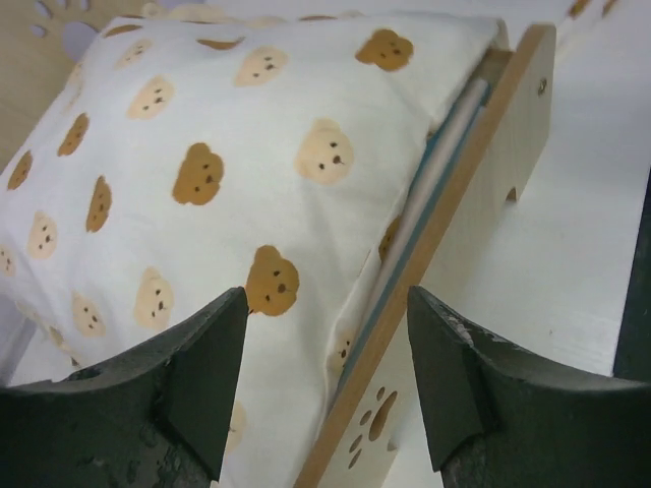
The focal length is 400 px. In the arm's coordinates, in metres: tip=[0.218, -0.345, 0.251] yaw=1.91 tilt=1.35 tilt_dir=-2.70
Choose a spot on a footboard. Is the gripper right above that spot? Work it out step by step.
Footboard: pixel (353, 452)
Where the gripper would land: (438, 371)
Error right in the picture: about -0.035 m
Error up in the picture: about -0.058 m
Picture right, in the arm's axes = (cos(yaw), sin(yaw)) = (cos(1.91), sin(1.91)) = (-0.333, 0.943)
Picture up, in the arm's axes = (-sin(yaw), cos(yaw)) = (-0.943, -0.333)
Move = error right * picture right + error up * picture up = -0.035 * (-0.333, 0.943) + (-0.058) * (-0.943, -0.333) = (0.066, -0.014) m
Target = tip + move = (0.218, -0.345) + (0.066, -0.014) = (0.284, -0.359) m
Distance to move = sqrt(0.066^2 + (-0.014)^2) = 0.067 m
Lined up (within 0.02 m)? 0.067 >= 0.02, so no
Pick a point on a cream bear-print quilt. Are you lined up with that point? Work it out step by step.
Cream bear-print quilt: pixel (204, 160)
Where the gripper would land: (438, 371)
Error right in the picture: about -0.093 m
Error up in the picture: about 0.108 m
Picture right, in the arm's axes = (cos(yaw), sin(yaw)) = (cos(1.91), sin(1.91)) = (-0.333, 0.943)
Picture up, in the arm's axes = (-sin(yaw), cos(yaw)) = (-0.943, -0.333)
Move = error right * picture right + error up * picture up = -0.093 * (-0.333, 0.943) + 0.108 * (-0.943, -0.333) = (-0.071, -0.124) m
Target = tip + move = (0.218, -0.345) + (-0.071, -0.124) = (0.147, -0.469) m
Distance to move = sqrt((-0.071)^2 + (-0.124)^2) = 0.143 m
Lined up (within 0.02 m)? 0.143 >= 0.02, so no
